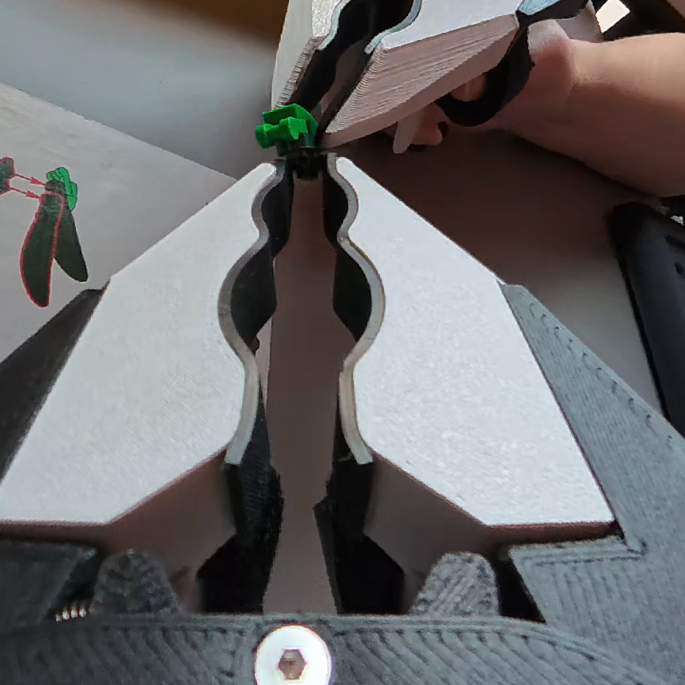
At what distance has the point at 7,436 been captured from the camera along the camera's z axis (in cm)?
7.5

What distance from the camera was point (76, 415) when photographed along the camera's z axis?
7.7 cm

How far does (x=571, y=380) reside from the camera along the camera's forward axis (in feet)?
0.28

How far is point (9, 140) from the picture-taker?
17.1cm

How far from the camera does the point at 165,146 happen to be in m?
0.20

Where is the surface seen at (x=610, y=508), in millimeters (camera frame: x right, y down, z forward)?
(27, 16, 71)

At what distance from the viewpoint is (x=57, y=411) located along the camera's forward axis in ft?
0.26

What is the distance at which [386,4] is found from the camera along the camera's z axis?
184 mm

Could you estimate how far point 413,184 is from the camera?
0.28 meters

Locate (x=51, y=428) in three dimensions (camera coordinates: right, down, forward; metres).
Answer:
(-0.034, 0.009, 0.076)

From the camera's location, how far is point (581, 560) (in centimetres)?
6.8
